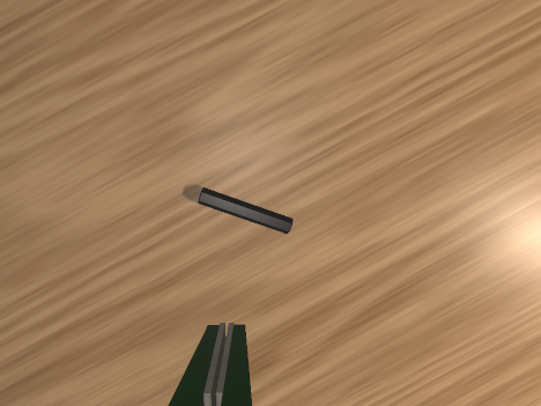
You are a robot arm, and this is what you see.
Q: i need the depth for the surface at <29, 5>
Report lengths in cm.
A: 19.3
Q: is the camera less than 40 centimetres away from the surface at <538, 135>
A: Yes.
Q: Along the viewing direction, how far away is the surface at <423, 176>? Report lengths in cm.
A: 21.6
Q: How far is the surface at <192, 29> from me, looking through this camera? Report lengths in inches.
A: 7.8
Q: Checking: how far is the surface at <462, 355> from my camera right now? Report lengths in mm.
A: 233
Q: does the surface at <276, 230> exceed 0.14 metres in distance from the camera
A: Yes.
